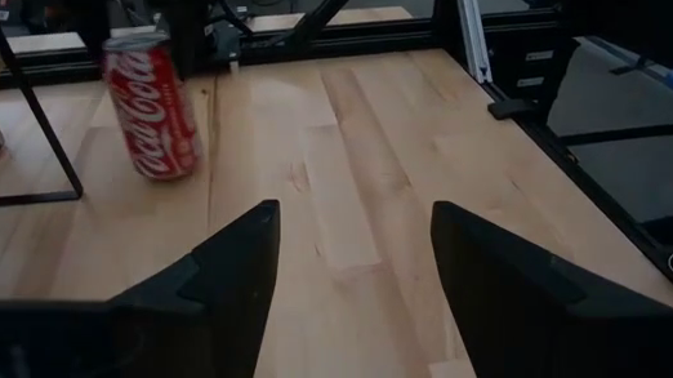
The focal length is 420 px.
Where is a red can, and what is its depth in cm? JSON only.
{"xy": [147, 89], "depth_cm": 33.6}
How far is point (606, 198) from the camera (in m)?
0.363
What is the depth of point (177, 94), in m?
0.354
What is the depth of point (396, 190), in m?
0.380
